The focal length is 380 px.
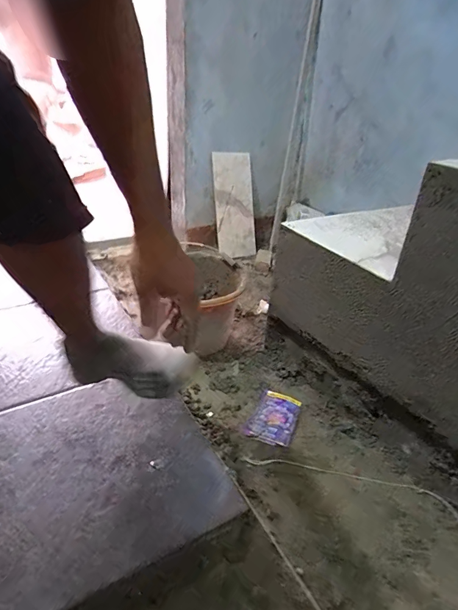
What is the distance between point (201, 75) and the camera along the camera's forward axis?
136.3 cm

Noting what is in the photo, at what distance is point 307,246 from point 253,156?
3.151 ft

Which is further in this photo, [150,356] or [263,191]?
[263,191]

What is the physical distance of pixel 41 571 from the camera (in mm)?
513

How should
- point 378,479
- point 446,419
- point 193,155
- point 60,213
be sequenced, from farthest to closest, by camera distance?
1. point 193,155
2. point 378,479
3. point 446,419
4. point 60,213

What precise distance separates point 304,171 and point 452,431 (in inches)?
53.76

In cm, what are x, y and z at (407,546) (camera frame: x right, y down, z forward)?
(29.1, 39.4, 60.7)

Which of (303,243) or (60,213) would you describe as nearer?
(60,213)

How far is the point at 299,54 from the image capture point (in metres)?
1.536

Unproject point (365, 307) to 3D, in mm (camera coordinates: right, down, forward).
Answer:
(248, 5, 685)

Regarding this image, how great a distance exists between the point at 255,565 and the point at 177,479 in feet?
0.581

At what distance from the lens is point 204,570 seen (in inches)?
21.40

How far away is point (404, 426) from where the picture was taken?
0.696 metres

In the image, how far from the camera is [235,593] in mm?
525

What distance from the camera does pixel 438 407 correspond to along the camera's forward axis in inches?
24.13

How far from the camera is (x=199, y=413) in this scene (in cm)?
81.8

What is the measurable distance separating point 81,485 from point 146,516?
4.76 inches

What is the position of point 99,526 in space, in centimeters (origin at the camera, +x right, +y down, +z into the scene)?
(-19.4, 33.2, 56.7)

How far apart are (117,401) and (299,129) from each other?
1351mm

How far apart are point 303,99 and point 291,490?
58.86 inches

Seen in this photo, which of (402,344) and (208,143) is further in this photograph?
(208,143)

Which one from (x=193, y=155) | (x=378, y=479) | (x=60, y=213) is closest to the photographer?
(x=60, y=213)

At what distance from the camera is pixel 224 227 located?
1.536 meters
